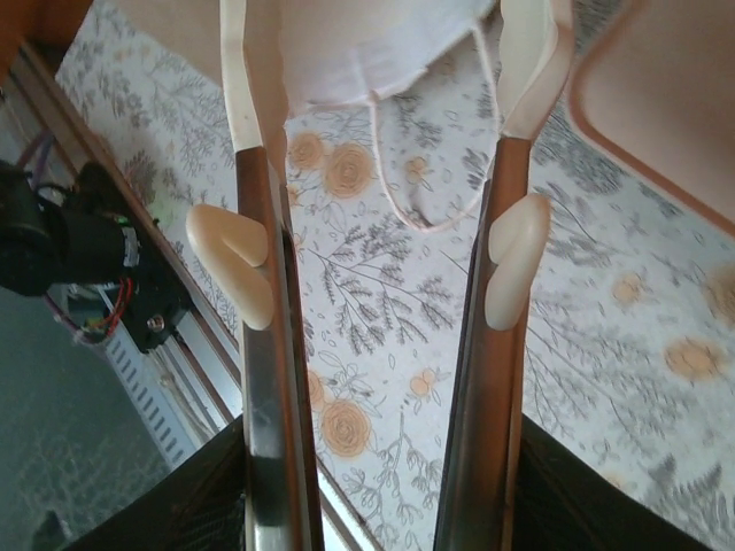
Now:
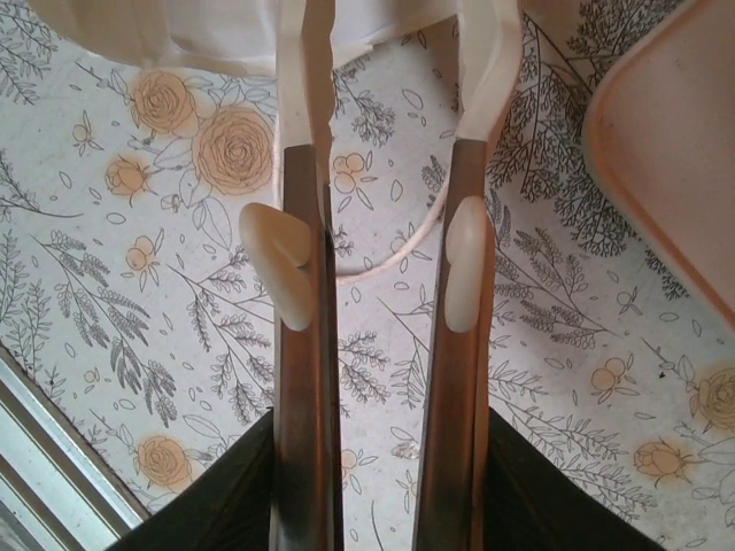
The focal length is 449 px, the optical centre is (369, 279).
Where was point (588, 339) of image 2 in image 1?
[604, 260]
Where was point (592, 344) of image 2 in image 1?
[608, 264]
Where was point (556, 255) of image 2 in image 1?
[566, 199]
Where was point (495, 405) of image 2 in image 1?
[535, 326]
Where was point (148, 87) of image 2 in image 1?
[298, 144]
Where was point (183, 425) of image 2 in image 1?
[318, 359]
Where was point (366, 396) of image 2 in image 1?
[439, 325]
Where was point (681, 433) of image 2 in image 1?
[706, 332]
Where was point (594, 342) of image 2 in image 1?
[610, 262]
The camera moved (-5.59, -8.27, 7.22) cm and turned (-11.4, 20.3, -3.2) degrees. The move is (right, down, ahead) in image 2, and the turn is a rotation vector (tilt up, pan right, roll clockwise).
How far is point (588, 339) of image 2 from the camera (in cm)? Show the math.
In image 1: (604, 260)
Lens distortion: small
Without the rotation = (604, 260) rotated by (11.4, -20.3, 3.2) degrees = (433, 183)
Parallax in y = 183 - 339 = -156 px
Pixels from centre = 183 - 279 = -96 px
Depth = (focal length * move down - pixels from centre * move ahead) / parallax = (449 * (-8.27) - (-96) * 7.22) / (-156) = (-3713.23 - (-693.12)) / (-156) = -3020.11 / (-156) = 19.4 cm
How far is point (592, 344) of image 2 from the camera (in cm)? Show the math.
In image 1: (608, 264)
Lens distortion: small
Without the rotation = (608, 264) rotated by (11.4, -20.3, 3.2) degrees = (435, 187)
Parallax in x = 435 - 592 = -157 px
Pixels from centre = 435 - 369 = 66 px
Depth = (focal length * move right - pixels from centre * move ahead) / parallax = (449 * (-5.59) - 66 * 7.22) / (-157) = (-2509.91 - 476.52) / (-157) = -2986.43 / (-157) = 19.0 cm
